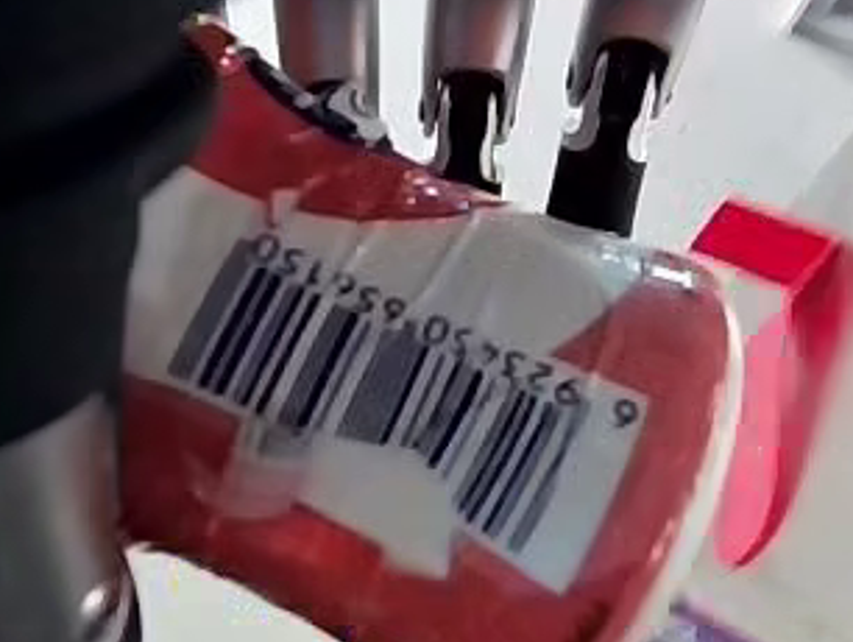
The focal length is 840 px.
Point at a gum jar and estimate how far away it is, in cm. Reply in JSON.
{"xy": [413, 448], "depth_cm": 9.3}
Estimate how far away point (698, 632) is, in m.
0.257
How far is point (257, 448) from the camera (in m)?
0.095
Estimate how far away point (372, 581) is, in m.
0.093
